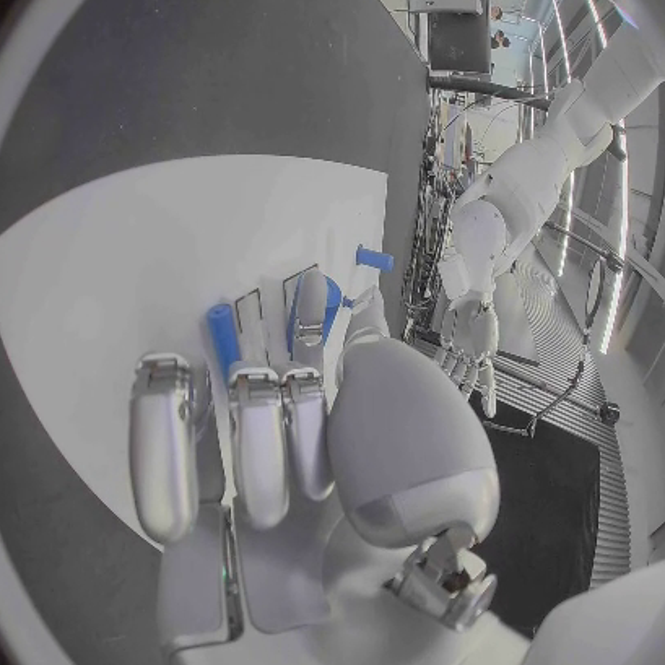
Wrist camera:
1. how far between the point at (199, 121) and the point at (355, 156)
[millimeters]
It comes to 175 mm.
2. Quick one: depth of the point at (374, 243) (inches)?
12.2 in or so.
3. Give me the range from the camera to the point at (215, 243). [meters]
Around 0.112 m.
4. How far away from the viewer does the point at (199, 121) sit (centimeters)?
Looks like 8.4 cm.
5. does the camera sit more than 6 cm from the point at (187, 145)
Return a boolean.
True
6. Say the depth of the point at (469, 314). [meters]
About 0.314 m from the camera.
